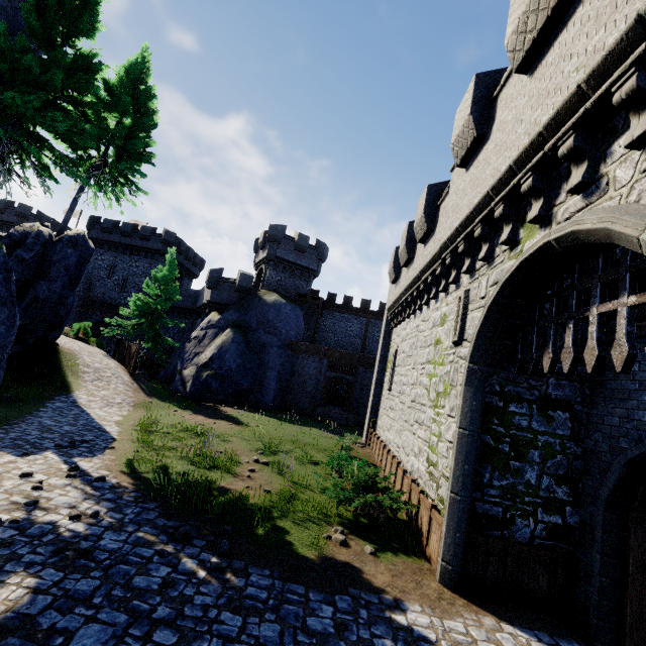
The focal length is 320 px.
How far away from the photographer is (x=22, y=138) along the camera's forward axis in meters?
12.4

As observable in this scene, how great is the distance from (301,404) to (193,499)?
20.0m

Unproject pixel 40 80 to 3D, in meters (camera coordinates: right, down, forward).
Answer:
(-11.14, -9.59, 12.76)

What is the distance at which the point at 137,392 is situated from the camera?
19.2 m

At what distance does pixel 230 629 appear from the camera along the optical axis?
4500 mm

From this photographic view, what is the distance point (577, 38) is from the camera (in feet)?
16.3

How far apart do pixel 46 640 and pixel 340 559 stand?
4.84 m

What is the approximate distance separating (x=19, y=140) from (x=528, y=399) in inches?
757

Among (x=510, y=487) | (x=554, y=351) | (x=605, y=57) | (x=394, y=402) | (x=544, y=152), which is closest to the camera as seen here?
(x=605, y=57)

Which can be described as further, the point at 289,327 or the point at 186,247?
the point at 186,247

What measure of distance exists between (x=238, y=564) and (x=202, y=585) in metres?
0.85

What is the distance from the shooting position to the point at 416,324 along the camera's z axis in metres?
14.0

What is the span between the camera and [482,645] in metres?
5.17

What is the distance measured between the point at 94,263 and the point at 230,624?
1881 inches

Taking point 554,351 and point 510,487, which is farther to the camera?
point 510,487

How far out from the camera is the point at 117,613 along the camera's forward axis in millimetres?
4391

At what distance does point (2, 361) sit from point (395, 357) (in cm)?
1695

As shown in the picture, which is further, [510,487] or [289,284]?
[289,284]

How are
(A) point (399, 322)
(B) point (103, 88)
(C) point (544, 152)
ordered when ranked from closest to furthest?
(C) point (544, 152) → (A) point (399, 322) → (B) point (103, 88)

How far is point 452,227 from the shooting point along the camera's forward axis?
9.60 meters

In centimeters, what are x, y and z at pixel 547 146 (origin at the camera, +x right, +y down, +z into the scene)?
(372, -292, 536)

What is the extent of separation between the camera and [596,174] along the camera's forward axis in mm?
4715

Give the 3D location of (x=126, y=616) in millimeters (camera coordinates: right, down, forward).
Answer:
(-2657, 3968, 4371)
